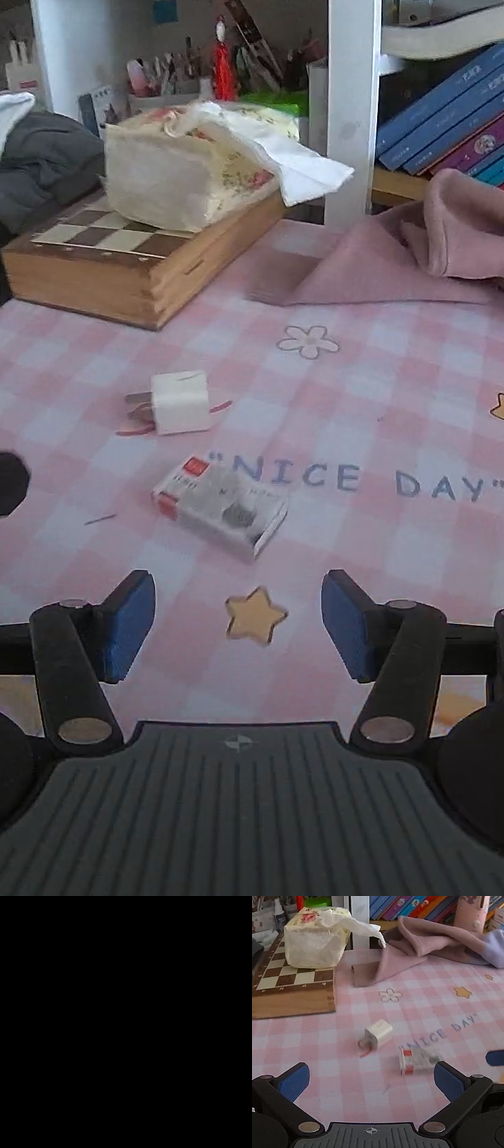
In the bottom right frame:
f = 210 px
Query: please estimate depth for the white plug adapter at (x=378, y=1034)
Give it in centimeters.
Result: Approximately 27.5 centimeters
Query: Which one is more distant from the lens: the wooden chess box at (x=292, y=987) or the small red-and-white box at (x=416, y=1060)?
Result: The wooden chess box
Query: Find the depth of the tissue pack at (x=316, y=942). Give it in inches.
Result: Approximately 11.7 inches
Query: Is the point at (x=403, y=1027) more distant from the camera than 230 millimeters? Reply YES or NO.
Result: YES
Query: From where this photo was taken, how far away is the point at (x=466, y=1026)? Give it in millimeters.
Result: Approximately 324 millimeters
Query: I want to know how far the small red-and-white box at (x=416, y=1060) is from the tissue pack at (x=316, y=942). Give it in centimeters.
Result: Approximately 22.2 centimeters
